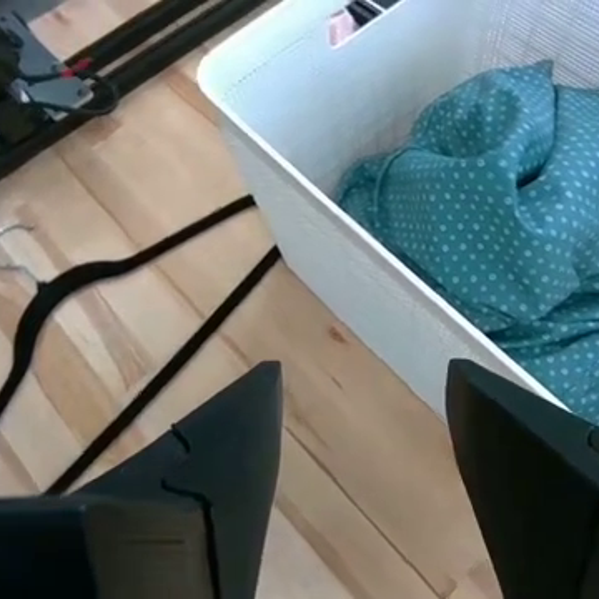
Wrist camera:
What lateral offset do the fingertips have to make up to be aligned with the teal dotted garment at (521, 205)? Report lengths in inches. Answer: 3.5 in right
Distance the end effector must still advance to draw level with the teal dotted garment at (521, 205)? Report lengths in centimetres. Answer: about 18.1 cm
